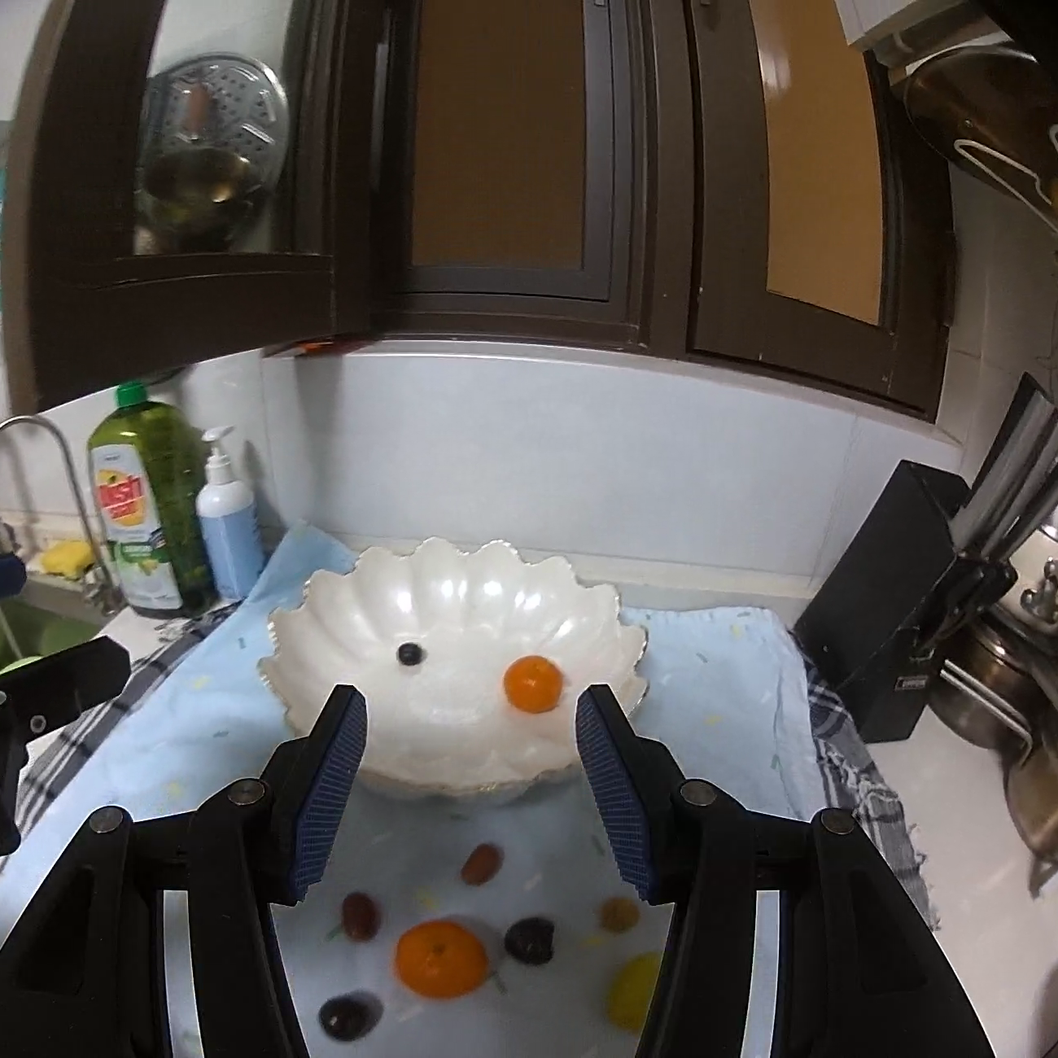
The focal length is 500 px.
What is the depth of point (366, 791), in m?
0.310
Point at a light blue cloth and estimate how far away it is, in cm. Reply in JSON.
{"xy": [180, 741], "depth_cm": 32.6}
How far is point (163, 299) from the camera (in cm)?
23.0
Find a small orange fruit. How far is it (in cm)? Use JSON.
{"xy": [531, 684], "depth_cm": 36.2}
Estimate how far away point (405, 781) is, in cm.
24.9
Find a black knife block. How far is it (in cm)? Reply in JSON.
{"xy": [896, 595], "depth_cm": 28.9}
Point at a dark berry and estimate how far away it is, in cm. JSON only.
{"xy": [409, 653], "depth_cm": 41.7}
